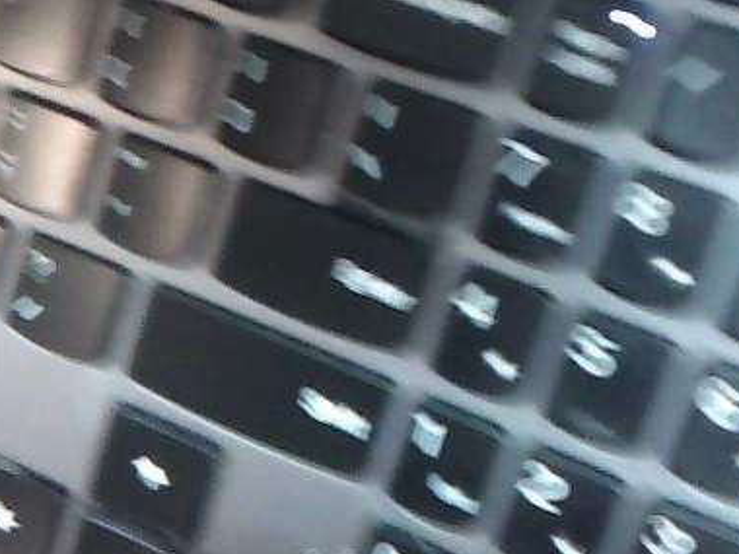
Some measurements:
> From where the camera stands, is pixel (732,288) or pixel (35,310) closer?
Pixel (732,288) sits closer.
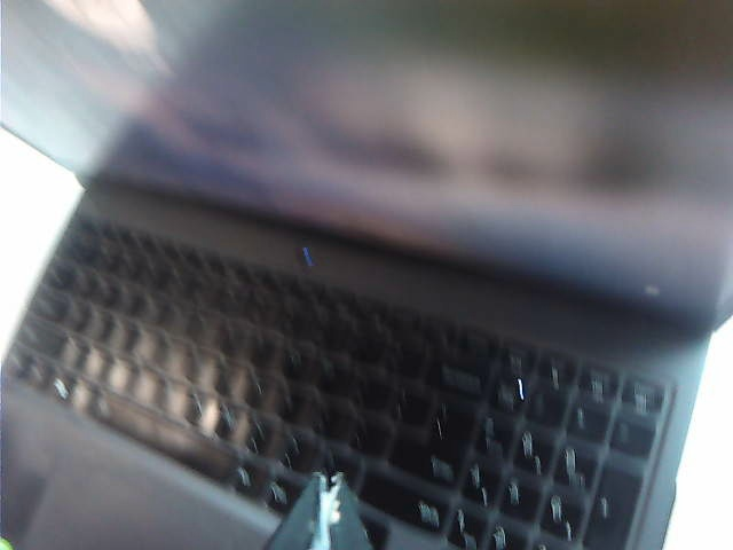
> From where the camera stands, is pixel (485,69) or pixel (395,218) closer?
Pixel (485,69) sits closer.
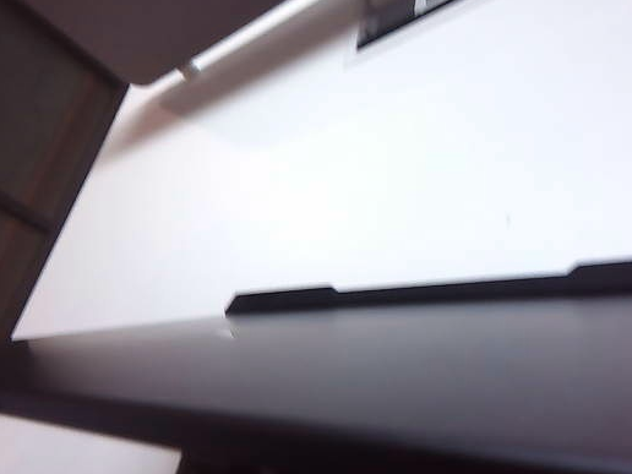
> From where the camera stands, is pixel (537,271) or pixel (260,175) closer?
Pixel (537,271) sits closer.
